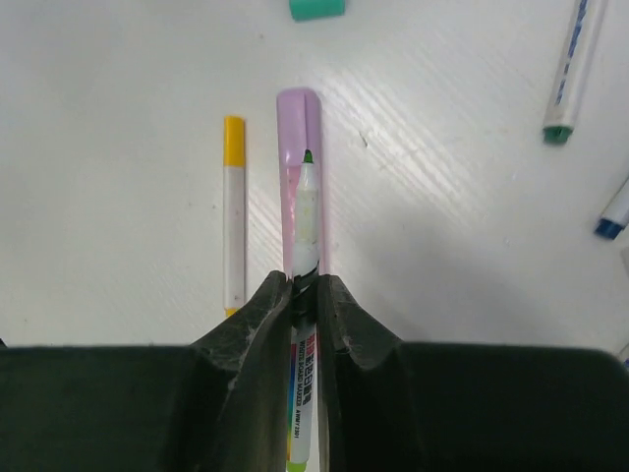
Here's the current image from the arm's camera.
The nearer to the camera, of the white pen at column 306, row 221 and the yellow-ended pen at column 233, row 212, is the white pen.
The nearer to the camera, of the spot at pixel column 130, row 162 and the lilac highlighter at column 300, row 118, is the lilac highlighter at column 300, row 118.
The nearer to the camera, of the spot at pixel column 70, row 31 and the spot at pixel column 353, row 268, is the spot at pixel column 353, row 268.
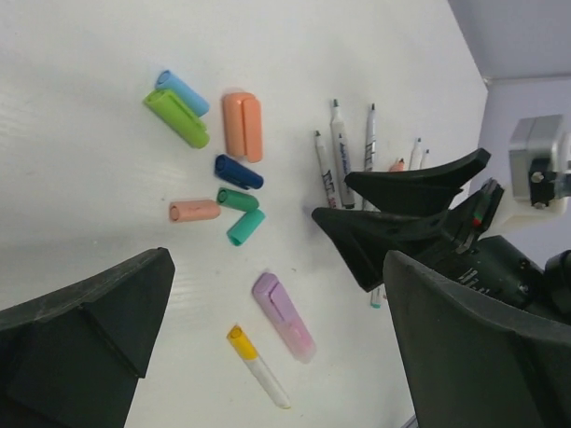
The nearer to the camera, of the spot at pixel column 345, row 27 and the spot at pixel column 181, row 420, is the spot at pixel column 181, row 420.
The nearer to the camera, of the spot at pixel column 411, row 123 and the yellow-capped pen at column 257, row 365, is the yellow-capped pen at column 257, row 365.
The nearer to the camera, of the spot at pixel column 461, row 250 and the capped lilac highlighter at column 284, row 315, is the spot at pixel column 461, row 250.
